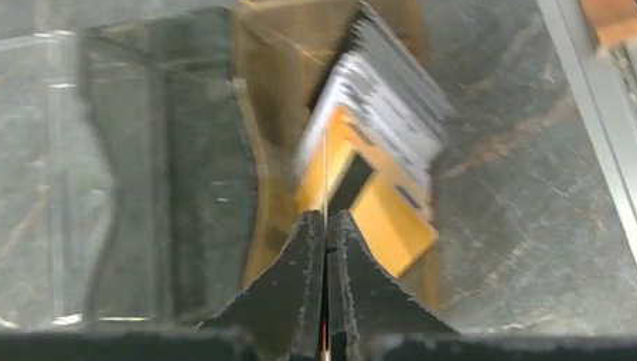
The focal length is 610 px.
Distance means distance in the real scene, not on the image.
(1) Judging from the image, how far is pixel (104,17) from pixel (48,65)?
Solution: around 4.7 centimetres
(2) How far does the camera sit from pixel (104,17)?
Solution: around 36.5 centimetres
(3) Kindly provide the distance between pixel (108,51) and pixel (142,203).
Solution: around 9.2 centimetres
